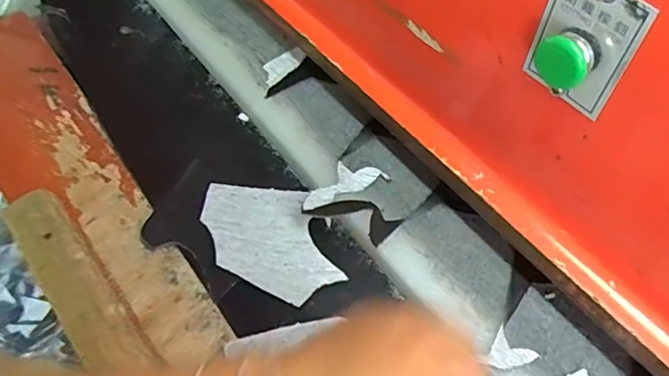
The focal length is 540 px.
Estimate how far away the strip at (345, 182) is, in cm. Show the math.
Edges: (301, 208), (387, 174)
True size ≈ 9.0 cm
Apparent size = √((387 - 301)² + (208 - 174)²) = 92 px
Distance from the camera = focal length × true size / apparent size = 540 × 9.0 / 92 = 52.8 cm
